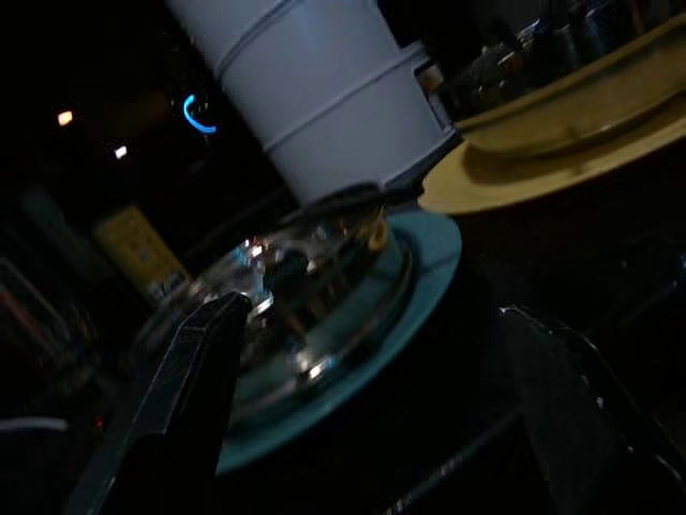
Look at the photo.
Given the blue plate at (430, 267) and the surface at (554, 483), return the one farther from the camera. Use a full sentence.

From the camera's viewpoint, the farther of the blue plate at (430, 267) and the surface at (554, 483) is the blue plate at (430, 267).

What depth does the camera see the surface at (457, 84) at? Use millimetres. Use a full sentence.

The camera sees the surface at (457, 84) at a depth of 263 mm.

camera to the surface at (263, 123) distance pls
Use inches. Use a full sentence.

In camera coordinates, the surface at (263, 123) has a depth of 19.7 in.

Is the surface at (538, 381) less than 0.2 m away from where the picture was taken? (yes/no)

Yes.

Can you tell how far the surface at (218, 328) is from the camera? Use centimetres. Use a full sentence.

In this image, the depth of the surface at (218, 328) is roughly 8.4 cm.

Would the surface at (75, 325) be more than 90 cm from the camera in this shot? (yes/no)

No.

